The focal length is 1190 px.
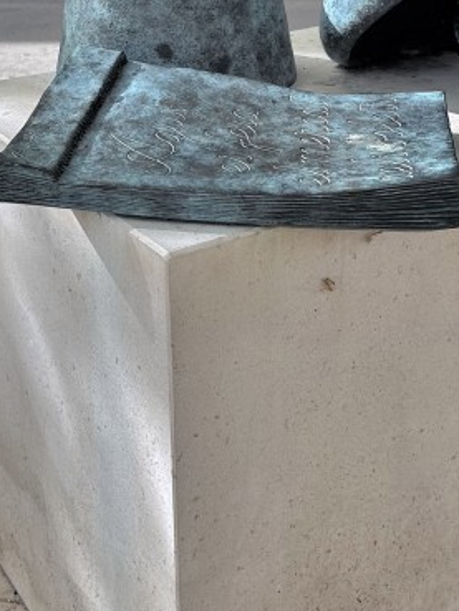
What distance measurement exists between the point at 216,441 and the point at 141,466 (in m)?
0.15

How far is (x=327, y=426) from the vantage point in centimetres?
189

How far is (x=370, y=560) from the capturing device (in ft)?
6.75

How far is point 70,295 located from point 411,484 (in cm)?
66

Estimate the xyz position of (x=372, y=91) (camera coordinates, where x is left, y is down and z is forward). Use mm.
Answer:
(-271, -407, 2244)

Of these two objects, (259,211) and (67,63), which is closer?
(259,211)

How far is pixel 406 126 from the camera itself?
193cm

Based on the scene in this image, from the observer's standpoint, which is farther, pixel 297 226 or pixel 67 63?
pixel 67 63

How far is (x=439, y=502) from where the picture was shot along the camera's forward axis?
6.91ft

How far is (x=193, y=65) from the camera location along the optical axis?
214 cm

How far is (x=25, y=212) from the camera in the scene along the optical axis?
2.07 metres

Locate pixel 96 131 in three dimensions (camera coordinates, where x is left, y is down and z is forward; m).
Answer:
(0.21, -0.28, 1.90)

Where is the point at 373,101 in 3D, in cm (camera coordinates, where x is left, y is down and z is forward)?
(-25, -35, 205)

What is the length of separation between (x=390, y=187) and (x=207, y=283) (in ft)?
1.00

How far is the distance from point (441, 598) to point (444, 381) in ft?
1.48

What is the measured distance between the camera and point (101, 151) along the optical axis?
1.85 m

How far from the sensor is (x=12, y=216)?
213cm

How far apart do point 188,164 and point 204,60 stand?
421 millimetres

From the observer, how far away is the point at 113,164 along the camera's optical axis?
1.81m

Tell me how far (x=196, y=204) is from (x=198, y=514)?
18.3 inches

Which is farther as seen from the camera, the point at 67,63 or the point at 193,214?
the point at 67,63
